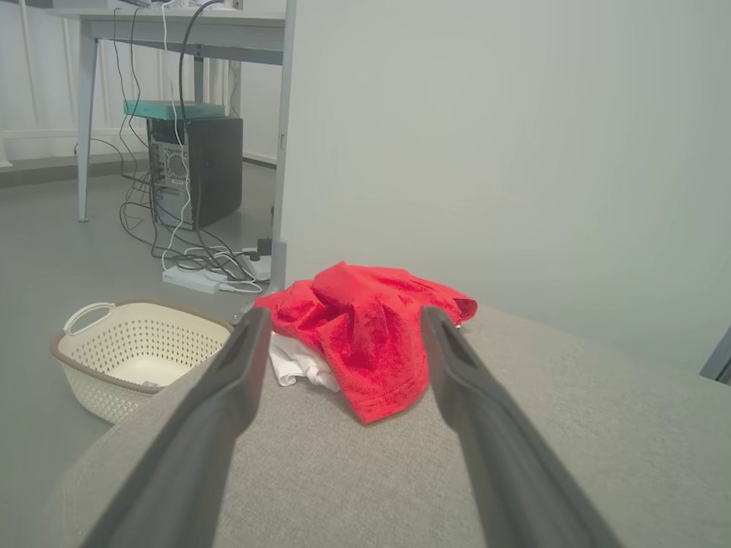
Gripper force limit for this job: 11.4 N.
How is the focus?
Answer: Mostly sharp, but the gripper fingers are blurry
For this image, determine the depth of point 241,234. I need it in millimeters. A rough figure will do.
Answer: 1861 millimeters.
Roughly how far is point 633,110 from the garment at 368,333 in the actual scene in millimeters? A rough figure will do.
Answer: 621 millimeters.
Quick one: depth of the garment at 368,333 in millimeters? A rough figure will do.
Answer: 310 millimeters.
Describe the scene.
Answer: A crumpled red cloth lies partly over a white one on a grey surface, with two dark gripper fingers in the foreground. A cream basket with a brown rim sits to the left. Behind it, a black computer tower and tangled cables are under a table, beside a large pale panel.
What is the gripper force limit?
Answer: 11.4 N
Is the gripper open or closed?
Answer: Open
